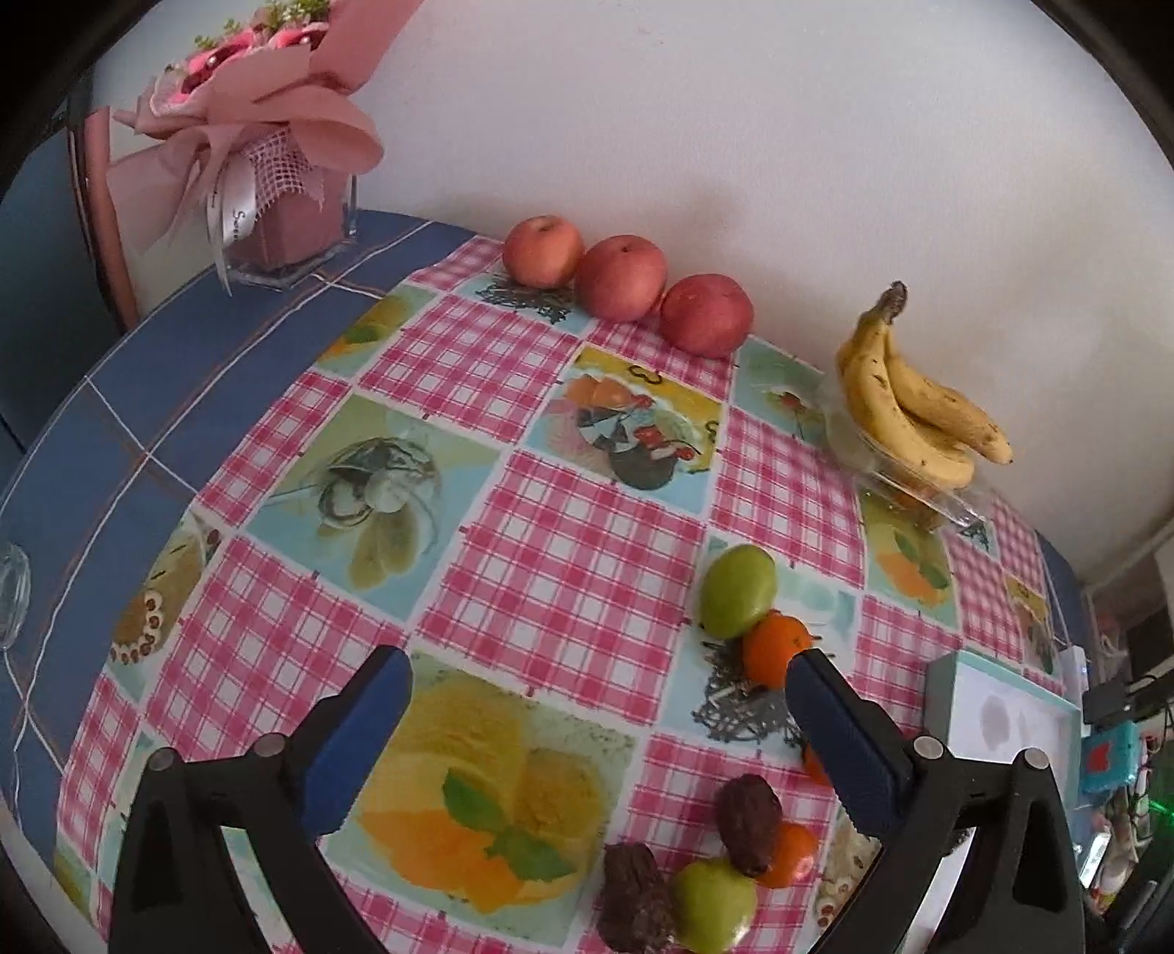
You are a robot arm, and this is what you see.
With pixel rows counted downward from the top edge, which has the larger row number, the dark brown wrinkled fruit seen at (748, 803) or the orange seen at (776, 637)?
The dark brown wrinkled fruit.
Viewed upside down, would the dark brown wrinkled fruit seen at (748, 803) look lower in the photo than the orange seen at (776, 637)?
No.
